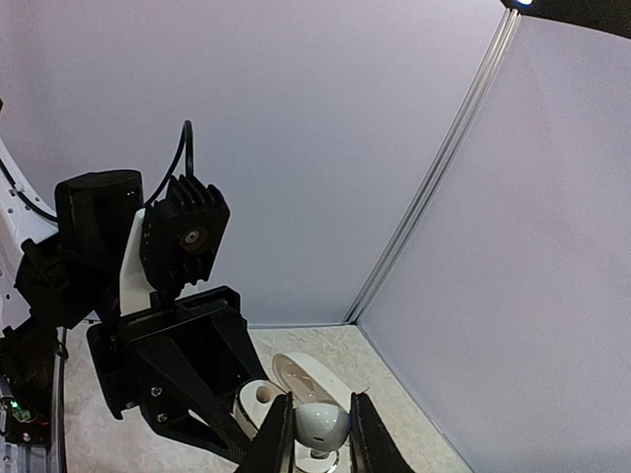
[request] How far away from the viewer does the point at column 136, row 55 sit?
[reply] 38.4 cm
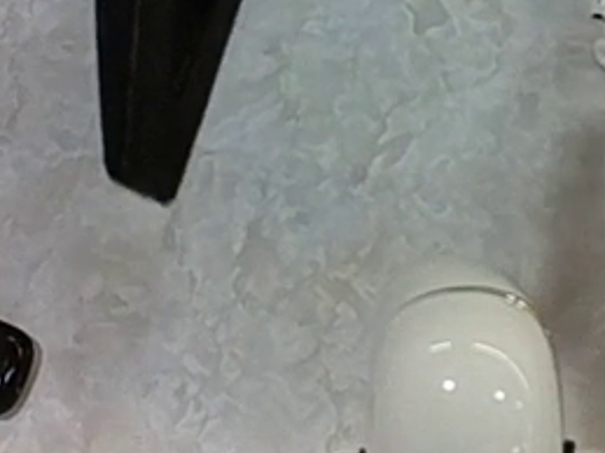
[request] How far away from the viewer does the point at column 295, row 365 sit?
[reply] 43.1 cm
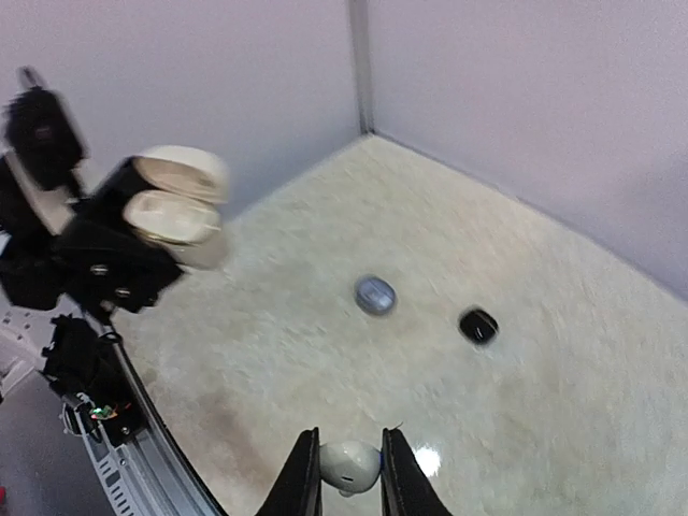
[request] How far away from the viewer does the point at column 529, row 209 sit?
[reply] 64.2 cm
